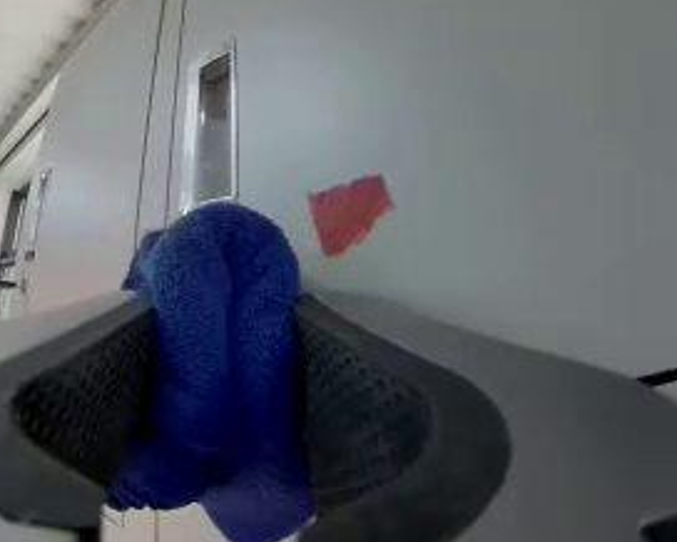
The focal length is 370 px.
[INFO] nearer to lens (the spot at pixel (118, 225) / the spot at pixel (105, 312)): the spot at pixel (105, 312)
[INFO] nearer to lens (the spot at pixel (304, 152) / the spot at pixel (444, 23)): the spot at pixel (444, 23)
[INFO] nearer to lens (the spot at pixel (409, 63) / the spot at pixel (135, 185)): the spot at pixel (409, 63)
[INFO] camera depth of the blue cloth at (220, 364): 4 in
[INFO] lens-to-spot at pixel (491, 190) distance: 4 in
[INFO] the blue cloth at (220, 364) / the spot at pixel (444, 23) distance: 5 in
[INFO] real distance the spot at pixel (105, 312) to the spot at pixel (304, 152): 4 in
